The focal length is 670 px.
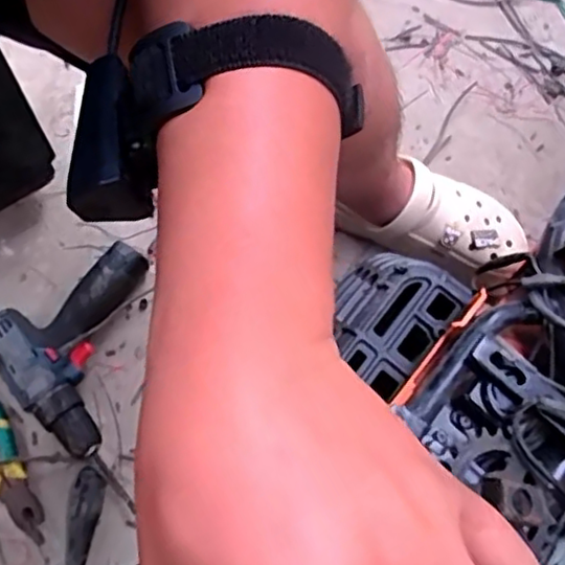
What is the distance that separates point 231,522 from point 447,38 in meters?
0.899

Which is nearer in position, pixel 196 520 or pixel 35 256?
pixel 196 520

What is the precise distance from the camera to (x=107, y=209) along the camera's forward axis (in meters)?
0.281

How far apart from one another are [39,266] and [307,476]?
68.4cm

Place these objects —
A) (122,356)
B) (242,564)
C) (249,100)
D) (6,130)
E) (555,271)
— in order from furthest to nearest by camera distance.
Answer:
(122,356) → (6,130) → (555,271) → (249,100) → (242,564)

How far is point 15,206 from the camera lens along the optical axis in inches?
31.99

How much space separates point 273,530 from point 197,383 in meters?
0.046

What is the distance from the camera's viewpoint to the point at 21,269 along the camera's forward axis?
790 mm

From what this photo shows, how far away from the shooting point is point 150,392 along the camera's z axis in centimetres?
20.5

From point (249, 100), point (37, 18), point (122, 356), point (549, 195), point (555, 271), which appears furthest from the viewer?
point (549, 195)

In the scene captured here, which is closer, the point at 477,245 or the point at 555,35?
the point at 477,245

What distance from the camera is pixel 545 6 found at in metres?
0.951

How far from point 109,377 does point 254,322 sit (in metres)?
0.582

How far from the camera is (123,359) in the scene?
2.495ft

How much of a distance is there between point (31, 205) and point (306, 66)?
0.660 metres

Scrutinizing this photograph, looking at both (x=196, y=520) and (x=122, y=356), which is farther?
(x=122, y=356)

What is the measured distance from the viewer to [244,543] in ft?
0.542

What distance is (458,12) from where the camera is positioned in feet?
3.116

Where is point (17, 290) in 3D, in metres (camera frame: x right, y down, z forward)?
(-0.311, 0.008, 0.781)

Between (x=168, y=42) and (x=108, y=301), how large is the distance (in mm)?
539

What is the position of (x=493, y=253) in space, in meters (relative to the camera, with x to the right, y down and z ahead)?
(0.240, -0.035, 0.768)

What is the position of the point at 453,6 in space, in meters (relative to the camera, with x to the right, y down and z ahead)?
(0.253, -0.408, 0.951)

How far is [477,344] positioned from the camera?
0.492 m
